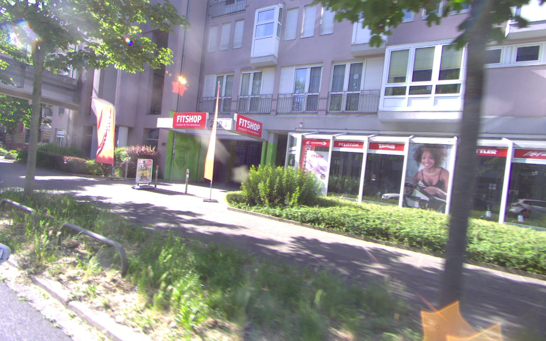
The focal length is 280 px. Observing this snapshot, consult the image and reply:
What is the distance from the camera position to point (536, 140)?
9.08m

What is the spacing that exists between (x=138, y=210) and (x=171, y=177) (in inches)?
365

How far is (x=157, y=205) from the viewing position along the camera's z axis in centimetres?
774

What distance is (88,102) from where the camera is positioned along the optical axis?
20473 millimetres

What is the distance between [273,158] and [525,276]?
11.1 meters

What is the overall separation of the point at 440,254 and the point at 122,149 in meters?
16.4

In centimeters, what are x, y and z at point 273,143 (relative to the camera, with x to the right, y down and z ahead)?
(-3, -175, 1449)

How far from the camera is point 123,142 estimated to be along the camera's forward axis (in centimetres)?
1687

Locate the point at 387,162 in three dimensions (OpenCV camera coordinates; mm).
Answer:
(5925, -758, 14631)

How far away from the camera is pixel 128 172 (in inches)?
484

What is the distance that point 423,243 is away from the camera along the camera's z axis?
18.5ft

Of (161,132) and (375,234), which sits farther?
(161,132)

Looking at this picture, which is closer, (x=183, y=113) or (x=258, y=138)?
(x=258, y=138)

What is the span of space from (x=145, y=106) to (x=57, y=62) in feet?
37.7

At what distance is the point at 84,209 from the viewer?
225 inches

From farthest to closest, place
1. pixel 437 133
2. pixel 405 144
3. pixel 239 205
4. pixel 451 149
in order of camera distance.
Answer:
1. pixel 437 133
2. pixel 405 144
3. pixel 451 149
4. pixel 239 205

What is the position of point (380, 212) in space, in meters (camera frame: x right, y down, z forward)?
(2.55, 0.80, 6.70)

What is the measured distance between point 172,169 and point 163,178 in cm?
71

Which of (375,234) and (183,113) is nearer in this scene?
(375,234)

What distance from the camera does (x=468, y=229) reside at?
1722 millimetres

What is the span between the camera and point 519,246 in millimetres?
5057

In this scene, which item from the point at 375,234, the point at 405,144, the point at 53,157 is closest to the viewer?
the point at 375,234

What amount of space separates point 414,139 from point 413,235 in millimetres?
4702
